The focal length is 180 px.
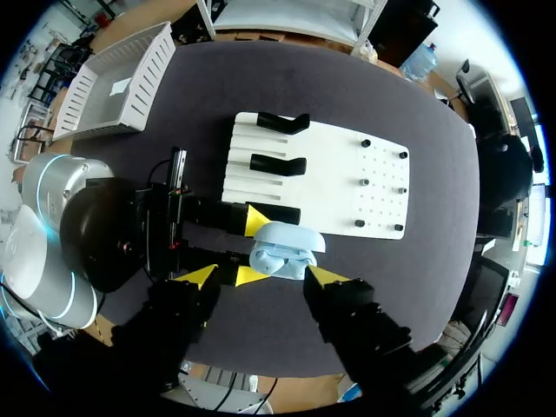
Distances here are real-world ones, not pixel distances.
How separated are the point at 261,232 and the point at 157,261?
0.305ft

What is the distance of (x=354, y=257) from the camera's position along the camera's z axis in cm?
25.2

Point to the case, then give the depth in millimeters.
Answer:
(283, 254), 125 millimeters

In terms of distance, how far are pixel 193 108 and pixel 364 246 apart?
13.89 inches

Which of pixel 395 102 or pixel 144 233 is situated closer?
pixel 144 233

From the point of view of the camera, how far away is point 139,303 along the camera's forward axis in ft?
0.841

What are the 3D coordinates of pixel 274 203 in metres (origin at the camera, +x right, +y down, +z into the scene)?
(0.010, 0.001, 0.247)

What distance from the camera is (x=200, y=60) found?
0.258 meters

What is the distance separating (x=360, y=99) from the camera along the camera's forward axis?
25.3 cm

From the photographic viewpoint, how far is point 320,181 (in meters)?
0.246

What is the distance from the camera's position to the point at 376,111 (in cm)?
25.2

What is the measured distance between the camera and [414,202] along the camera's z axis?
250 millimetres

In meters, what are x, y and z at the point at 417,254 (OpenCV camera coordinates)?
(0.283, 0.097, 0.250)

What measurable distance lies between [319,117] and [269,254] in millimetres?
225

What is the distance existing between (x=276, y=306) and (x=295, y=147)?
0.240 metres

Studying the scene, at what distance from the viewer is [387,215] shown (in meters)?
0.245
